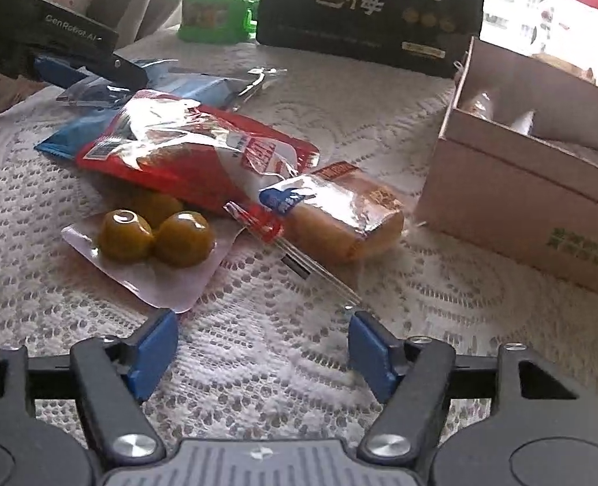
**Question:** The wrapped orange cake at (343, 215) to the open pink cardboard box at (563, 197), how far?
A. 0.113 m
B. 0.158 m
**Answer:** A

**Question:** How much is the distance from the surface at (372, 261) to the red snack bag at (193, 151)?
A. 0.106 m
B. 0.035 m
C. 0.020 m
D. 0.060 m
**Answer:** A

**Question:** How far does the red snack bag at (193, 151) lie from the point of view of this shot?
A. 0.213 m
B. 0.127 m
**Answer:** A

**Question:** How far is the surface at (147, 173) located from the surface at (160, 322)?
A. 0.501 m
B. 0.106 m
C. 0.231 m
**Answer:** B

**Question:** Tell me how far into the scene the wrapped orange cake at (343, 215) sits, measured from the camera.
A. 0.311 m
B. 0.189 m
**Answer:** B

